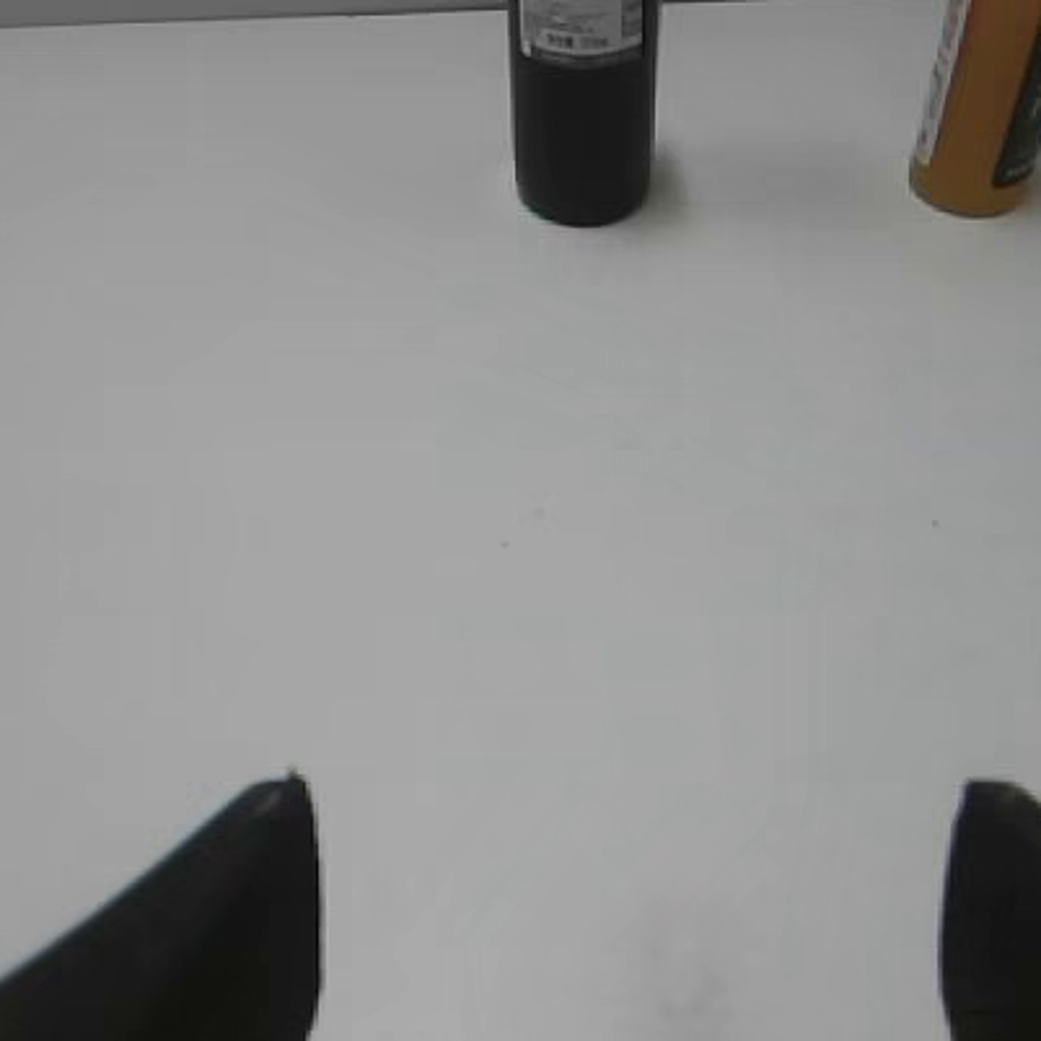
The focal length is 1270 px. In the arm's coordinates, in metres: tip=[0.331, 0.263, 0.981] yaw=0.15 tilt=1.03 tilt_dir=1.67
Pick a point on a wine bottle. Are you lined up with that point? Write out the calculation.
Wine bottle: at (583, 86)
Going straight down, the gripper lands: below the image
Offset right in the image: about -0.002 m
Offset up in the image: about 0.413 m
Image right, in the arm's axes = (cos(yaw), sin(yaw)) = (cos(0.15), sin(0.15)) = (0.989, 0.149)
Image up, in the arm's axes = (-sin(yaw), cos(yaw)) = (-0.149, 0.989)
Move = offset right * image right + offset up * image up = -0.002 * (0.989, 0.149) + 0.413 * (-0.149, 0.989) = (-0.064, 0.408) m
New position = tip + move = (0.331, 0.263) + (-0.064, 0.408) = (0.267, 0.671) m
Distance to move = sqrt((-0.064)^2 + 0.408^2) = 0.413 m
Lined up (within 0.02 m)? 0.413 >= 0.02, so no
